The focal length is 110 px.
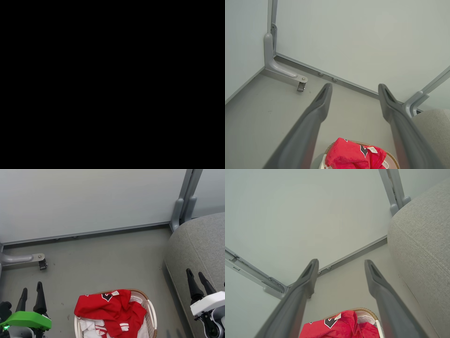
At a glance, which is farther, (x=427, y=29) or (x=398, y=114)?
(x=427, y=29)

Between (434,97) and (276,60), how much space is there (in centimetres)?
118.9

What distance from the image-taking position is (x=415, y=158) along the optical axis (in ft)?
0.163

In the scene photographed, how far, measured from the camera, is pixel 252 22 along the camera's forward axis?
434mm

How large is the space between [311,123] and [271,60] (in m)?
0.652

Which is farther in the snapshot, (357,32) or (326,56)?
(326,56)

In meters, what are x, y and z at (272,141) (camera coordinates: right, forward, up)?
(-0.269, 0.486, -0.234)

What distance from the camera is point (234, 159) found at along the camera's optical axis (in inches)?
16.04

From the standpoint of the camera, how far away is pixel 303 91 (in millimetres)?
726

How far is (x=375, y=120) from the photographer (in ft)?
2.430

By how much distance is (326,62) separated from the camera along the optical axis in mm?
736

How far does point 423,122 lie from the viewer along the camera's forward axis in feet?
1.672

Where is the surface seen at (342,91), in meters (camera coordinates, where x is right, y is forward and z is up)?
(0.038, 0.843, -0.047)

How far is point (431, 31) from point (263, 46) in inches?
32.02

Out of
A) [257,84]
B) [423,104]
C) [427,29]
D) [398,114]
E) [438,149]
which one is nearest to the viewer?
[398,114]

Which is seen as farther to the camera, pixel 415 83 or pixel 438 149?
pixel 415 83

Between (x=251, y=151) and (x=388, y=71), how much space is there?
77.3 centimetres

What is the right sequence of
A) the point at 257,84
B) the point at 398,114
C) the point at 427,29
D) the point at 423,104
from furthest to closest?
the point at 423,104
the point at 257,84
the point at 427,29
the point at 398,114

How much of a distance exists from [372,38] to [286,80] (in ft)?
1.852

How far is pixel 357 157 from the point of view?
0.344 metres

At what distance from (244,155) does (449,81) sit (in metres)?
1.153

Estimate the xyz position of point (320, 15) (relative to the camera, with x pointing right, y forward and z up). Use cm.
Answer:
(-8.0, 57.5, 33.7)

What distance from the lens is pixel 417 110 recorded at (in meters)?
0.872
